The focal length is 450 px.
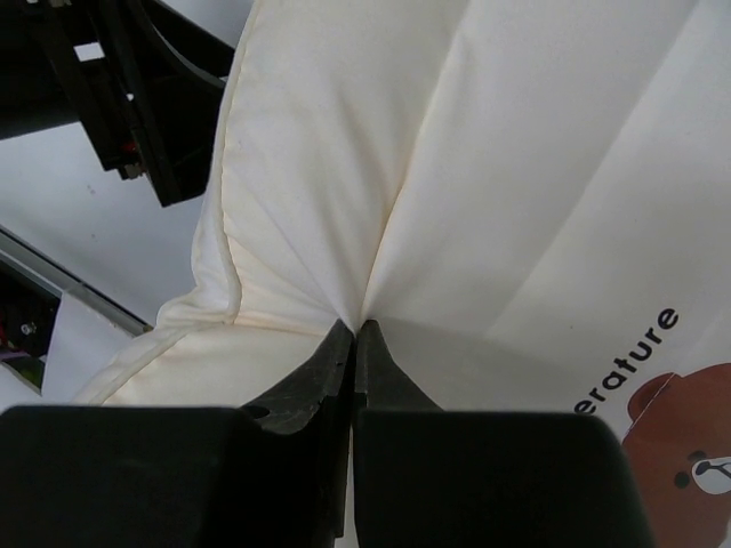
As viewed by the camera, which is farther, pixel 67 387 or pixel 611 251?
pixel 67 387

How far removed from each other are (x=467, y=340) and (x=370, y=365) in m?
0.086

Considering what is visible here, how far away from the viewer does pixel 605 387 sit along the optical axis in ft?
0.565

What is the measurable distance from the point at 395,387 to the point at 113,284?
0.390m

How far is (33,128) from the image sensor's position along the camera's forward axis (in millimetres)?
202

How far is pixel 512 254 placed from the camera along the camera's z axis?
6.59 inches

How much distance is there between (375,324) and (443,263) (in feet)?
0.144

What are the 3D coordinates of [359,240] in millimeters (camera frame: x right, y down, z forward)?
(-6, -11, 163)

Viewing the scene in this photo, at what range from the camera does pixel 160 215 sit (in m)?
0.366

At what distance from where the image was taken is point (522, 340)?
0.570 ft

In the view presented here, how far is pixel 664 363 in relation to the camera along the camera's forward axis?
0.167 metres

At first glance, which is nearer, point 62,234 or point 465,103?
point 465,103

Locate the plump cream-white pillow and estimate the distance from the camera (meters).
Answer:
[513, 171], 0.159 meters

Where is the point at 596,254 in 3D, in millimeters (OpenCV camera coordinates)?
(81, -6, 163)

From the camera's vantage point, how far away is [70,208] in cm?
38.9

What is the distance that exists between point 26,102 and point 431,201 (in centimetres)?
17.9

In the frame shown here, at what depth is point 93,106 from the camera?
197 mm
